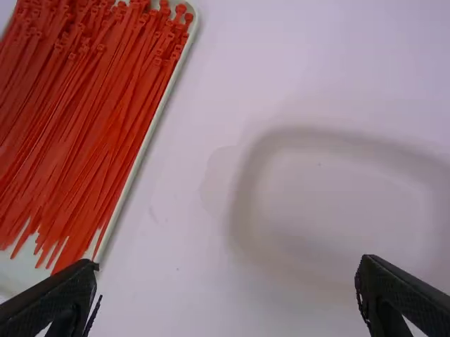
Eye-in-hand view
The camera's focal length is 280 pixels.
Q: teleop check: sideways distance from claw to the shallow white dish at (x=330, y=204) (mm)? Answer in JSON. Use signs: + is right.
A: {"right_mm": 95}
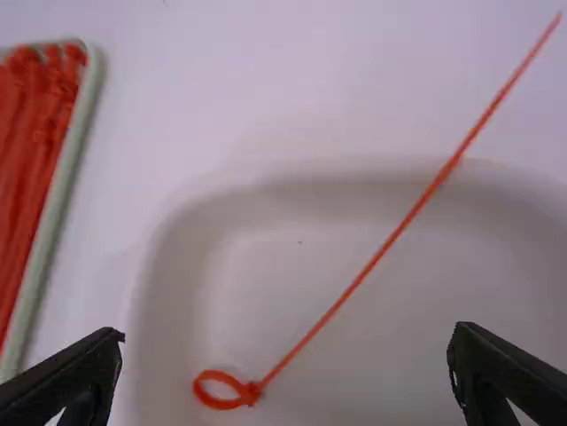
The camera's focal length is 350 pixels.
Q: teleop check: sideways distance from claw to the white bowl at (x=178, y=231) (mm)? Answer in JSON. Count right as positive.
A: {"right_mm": -54}
